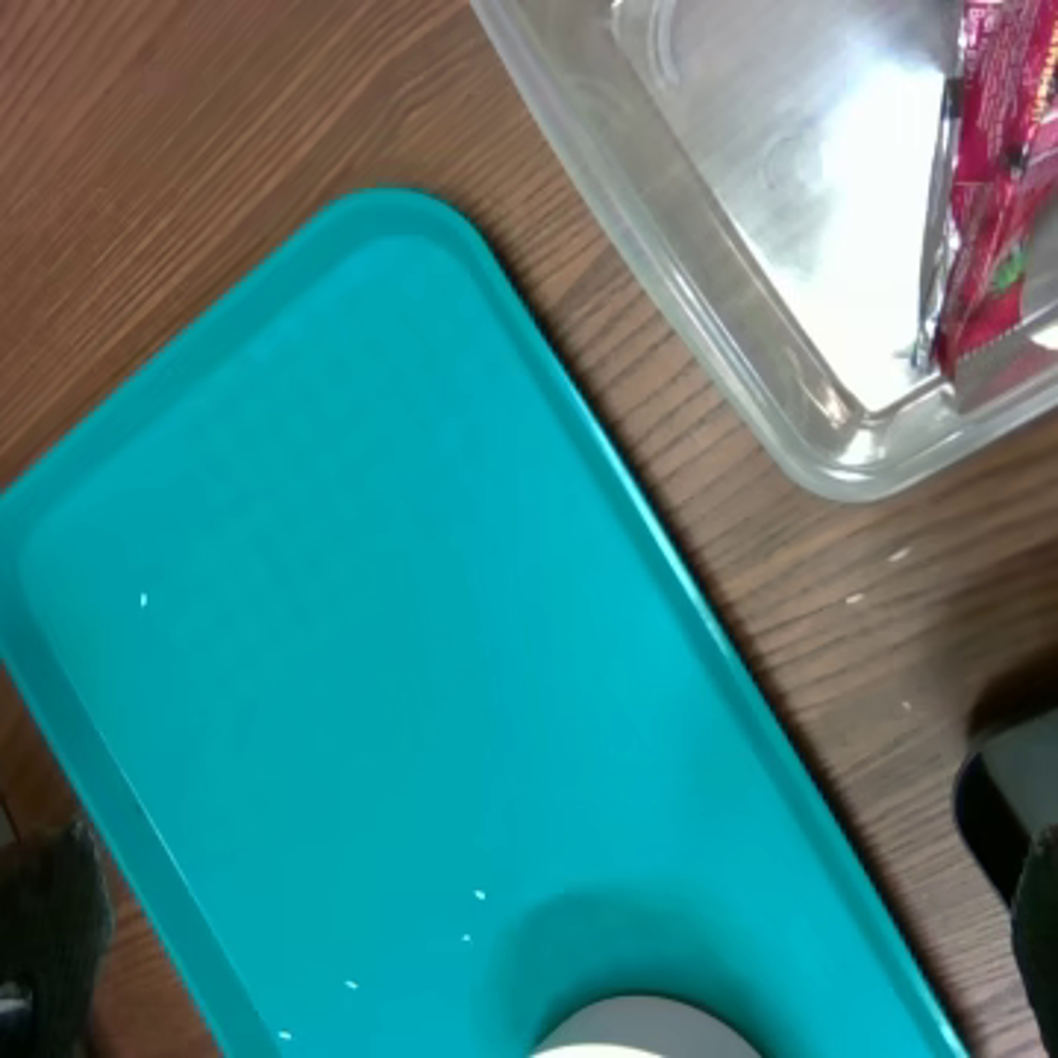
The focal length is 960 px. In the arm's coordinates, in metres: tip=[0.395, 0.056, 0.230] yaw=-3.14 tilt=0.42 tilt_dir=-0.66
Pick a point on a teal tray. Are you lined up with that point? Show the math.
Teal tray: pixel (430, 762)
Spot straight below the gripper: (800, 511)
Error right in the image ≈ -0.139 m
Error up in the image ≈ -0.112 m
Image right, in the arm's axes = (cos(yaw), sin(yaw)) = (cos(-3.14), sin(-3.14)) = (-1.000, -0.002)
Image up, in the arm's axes = (-sin(yaw), cos(yaw)) = (0.002, -1.000)
Move = error right · image right + error up · image up = -0.139 · (-1.000, -0.002) + (-0.112) · (0.002, -1.000) = (0.139, 0.112) m
Target = tip + move = (0.395, 0.056) + (0.139, 0.112) = (0.534, 0.168) m
Distance to move = √(0.139² + 0.112²) = 0.179 m
Lined up (within 0.02 m)? 0.179 ≥ 0.02, so no
